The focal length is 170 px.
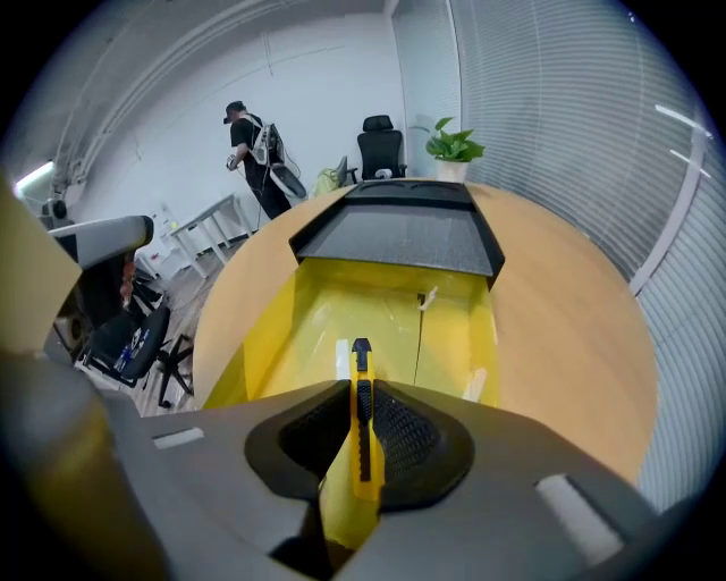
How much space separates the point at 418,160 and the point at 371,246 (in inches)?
73.55

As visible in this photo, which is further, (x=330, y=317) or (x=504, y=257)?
(x=330, y=317)

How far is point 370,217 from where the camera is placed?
0.22m

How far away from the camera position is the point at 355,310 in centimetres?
19.5

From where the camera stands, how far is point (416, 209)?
0.733 ft

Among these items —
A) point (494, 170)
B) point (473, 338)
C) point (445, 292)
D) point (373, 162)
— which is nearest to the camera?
point (473, 338)

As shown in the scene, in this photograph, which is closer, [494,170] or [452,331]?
[452,331]

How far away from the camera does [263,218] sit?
7.291 feet

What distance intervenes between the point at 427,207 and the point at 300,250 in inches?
7.26

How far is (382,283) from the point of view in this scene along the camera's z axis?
0.20 meters

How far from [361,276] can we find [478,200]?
18.89 inches

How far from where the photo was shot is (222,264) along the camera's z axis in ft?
6.31

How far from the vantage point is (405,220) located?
0.670ft

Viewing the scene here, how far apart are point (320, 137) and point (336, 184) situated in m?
0.78

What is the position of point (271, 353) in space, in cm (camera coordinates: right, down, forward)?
(-9.1, 6.1, 15.5)

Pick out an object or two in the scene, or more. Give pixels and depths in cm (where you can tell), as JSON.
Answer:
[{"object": "yellow utility knife", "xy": [361, 367]}, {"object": "drawer", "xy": [330, 308], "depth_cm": 20.2}]

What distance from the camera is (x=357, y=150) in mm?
1753

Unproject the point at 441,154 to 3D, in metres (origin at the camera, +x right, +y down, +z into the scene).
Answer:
(0.238, -0.417, 0.410)
